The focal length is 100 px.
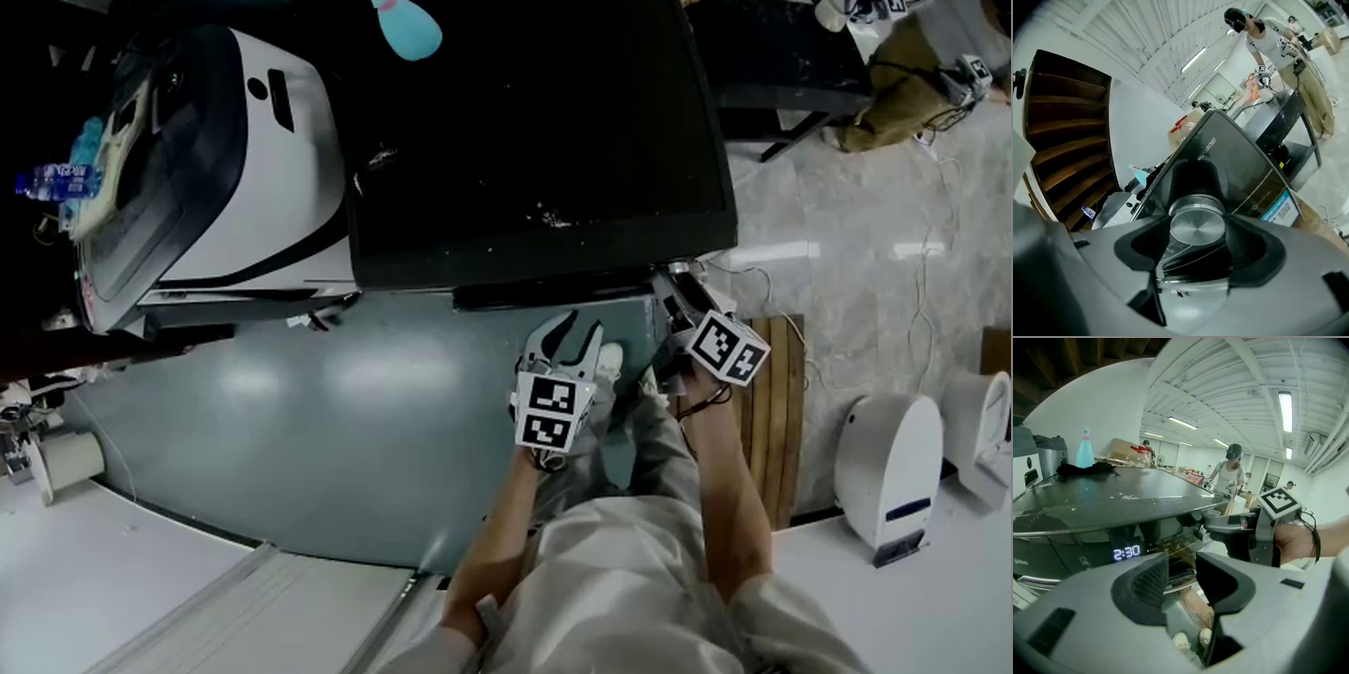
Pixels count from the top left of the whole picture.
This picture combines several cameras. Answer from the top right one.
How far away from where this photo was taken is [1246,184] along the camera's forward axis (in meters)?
0.092

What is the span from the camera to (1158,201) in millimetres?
111

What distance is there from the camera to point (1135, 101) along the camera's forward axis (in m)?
1.354

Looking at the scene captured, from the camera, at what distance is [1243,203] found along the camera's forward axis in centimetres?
9.8

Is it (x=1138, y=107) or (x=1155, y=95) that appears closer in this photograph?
(x=1138, y=107)

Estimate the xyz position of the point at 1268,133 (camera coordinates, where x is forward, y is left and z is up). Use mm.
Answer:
(384, -456, 184)

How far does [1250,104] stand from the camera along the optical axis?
0.776 meters

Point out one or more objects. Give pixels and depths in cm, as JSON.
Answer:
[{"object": "round brushed-metal dial", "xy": [1198, 224], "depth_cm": 9.9}]

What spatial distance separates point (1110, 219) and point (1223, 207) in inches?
28.68

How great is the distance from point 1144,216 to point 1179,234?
2.04 inches

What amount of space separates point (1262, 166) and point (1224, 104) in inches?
269.22

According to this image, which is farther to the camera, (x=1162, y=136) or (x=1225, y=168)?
(x=1162, y=136)

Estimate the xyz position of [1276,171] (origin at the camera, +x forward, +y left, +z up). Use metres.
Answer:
(0.083, -0.109, -0.004)

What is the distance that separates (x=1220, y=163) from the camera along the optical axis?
9.0cm

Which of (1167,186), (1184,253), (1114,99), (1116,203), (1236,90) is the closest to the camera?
(1167,186)

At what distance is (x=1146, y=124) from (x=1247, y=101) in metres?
2.471

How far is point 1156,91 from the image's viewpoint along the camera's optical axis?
187.3 centimetres

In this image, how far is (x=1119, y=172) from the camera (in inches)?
69.50
